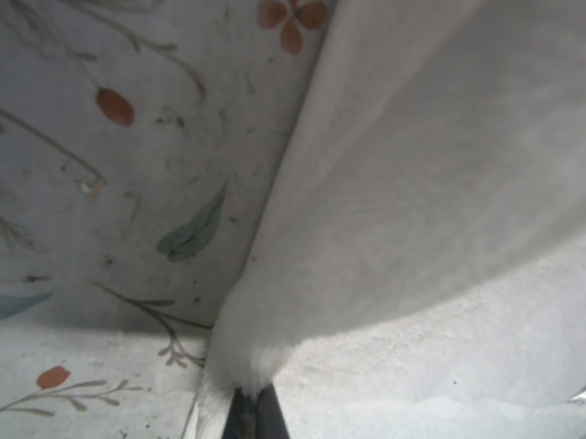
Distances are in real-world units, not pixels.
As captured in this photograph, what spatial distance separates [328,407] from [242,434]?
0.084m

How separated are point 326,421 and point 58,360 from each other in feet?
0.401

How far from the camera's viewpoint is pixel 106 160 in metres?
0.062

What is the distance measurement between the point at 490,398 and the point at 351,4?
0.211m

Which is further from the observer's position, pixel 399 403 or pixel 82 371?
pixel 399 403

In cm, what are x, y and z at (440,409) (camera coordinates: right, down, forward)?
(8.1, 10.0, 17.2)

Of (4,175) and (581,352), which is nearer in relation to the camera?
(4,175)

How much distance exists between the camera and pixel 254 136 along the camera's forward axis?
0.072 m

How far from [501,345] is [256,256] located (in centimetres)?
13.7

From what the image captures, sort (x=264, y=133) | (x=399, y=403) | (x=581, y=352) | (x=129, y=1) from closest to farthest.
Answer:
1. (x=129, y=1)
2. (x=264, y=133)
3. (x=399, y=403)
4. (x=581, y=352)

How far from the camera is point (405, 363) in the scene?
0.446 feet

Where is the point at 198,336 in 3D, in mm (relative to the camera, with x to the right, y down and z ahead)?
(-33, 38, 95)

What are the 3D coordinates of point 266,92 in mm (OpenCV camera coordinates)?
(-7, -28, 68)

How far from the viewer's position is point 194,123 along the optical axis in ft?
0.214

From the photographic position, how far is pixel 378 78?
77 millimetres

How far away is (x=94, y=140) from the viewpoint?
0.193ft

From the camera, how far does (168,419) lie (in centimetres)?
10.9

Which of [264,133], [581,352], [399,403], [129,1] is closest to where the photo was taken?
[129,1]

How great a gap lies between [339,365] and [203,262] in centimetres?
7.7

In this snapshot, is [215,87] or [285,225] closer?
[215,87]

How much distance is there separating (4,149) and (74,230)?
2.1 cm

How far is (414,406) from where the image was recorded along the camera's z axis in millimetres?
160

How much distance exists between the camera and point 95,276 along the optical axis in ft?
0.238
